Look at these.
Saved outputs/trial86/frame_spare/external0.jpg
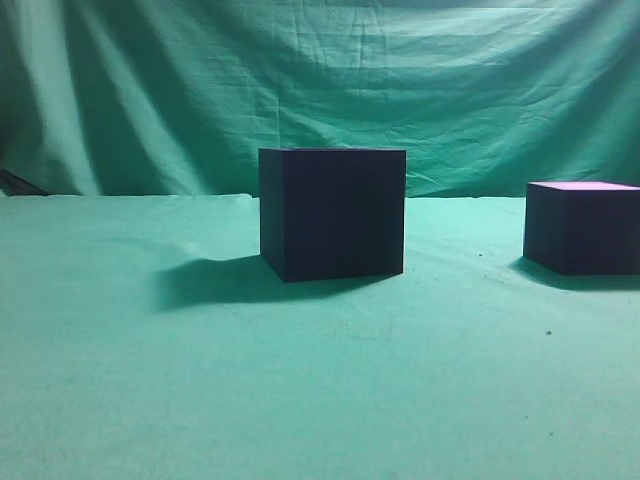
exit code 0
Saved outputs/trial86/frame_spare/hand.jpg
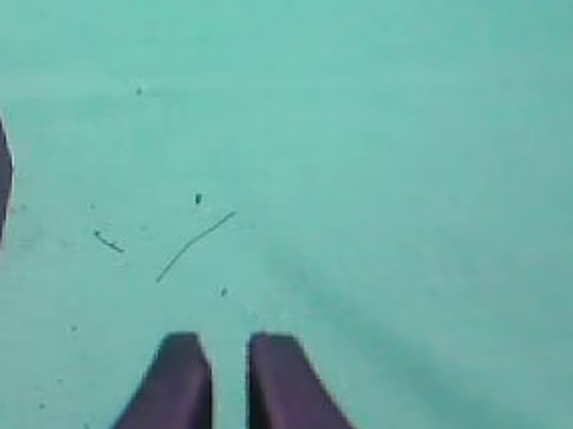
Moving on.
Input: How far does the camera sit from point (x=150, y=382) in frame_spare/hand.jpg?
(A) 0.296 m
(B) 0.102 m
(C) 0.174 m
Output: B
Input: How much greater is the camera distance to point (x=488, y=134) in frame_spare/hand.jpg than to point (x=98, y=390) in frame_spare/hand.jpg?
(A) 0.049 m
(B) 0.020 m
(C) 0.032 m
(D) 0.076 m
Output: D
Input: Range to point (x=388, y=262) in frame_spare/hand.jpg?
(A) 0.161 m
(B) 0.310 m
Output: B
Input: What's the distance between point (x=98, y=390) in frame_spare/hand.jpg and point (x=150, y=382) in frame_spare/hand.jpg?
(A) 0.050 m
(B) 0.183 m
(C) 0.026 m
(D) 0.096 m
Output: B
